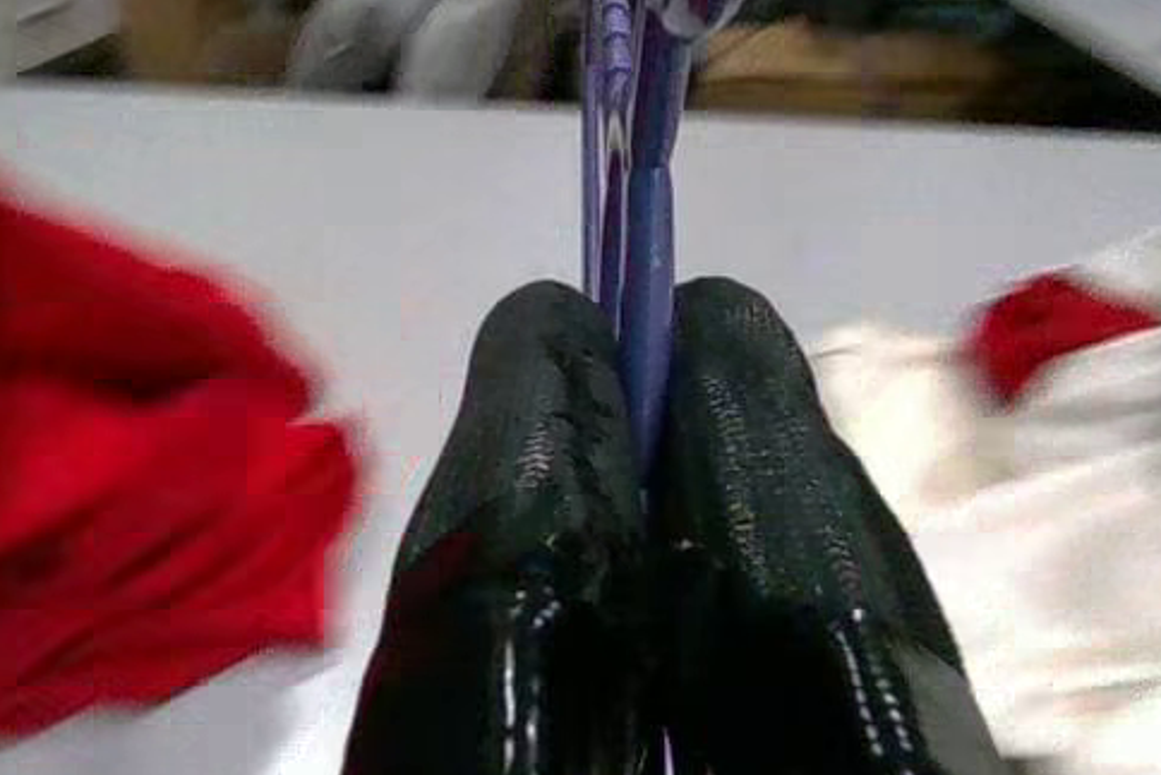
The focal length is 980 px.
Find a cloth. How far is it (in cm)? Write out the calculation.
Pixel: (1051, 317)
Endpoints: (976, 366), (1107, 296)
Apparent size = √((1107 − 976)² + (366 − 296)²) = 149 px
Actual size ≈ 5.2 cm
Distance = focal length × actual size ÷ apparent size = 980 × 5.2 ÷ 149 = 34.2 cm
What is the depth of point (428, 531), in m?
0.065
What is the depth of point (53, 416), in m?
0.259
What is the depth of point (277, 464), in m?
0.299
